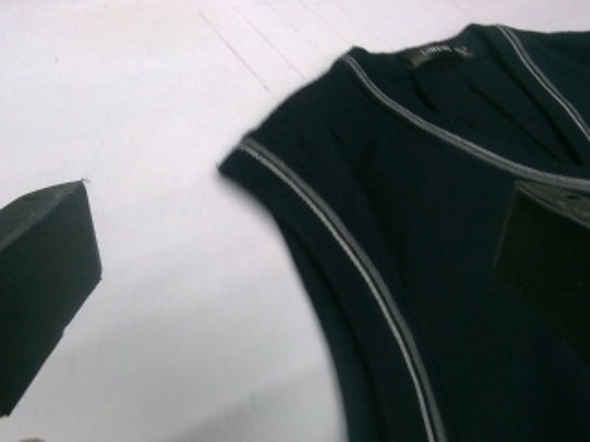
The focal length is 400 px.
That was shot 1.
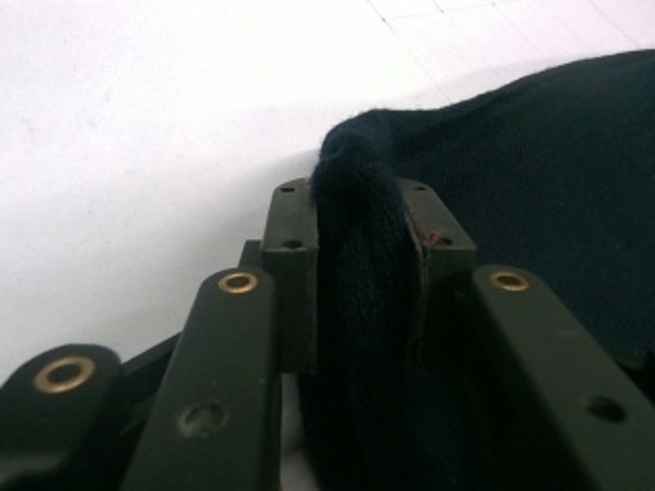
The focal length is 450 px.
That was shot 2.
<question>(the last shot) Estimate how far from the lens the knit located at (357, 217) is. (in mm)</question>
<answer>Around 95 millimeters</answer>
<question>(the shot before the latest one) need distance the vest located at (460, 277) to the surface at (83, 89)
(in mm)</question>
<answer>Around 225 millimeters</answer>
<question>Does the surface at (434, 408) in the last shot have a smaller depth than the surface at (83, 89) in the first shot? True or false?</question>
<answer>True</answer>
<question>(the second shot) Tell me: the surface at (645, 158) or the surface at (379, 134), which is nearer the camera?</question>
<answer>The surface at (379, 134)</answer>
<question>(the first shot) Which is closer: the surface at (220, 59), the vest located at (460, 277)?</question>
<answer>The vest located at (460, 277)</answer>
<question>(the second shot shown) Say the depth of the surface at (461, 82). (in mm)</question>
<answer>Around 165 millimeters</answer>
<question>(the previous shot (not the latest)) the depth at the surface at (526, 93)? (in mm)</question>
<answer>Around 305 millimeters</answer>
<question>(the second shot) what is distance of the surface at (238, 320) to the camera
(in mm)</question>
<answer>Around 67 millimeters</answer>
